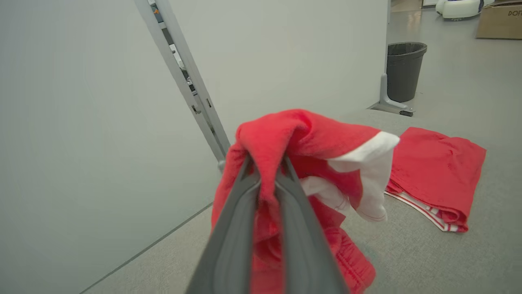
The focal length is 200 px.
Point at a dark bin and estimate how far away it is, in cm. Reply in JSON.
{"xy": [401, 74], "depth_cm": 114.9}
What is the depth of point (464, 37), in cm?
175.3
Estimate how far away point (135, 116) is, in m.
0.61
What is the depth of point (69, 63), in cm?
49.0
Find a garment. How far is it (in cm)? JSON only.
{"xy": [437, 159], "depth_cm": 37.8}
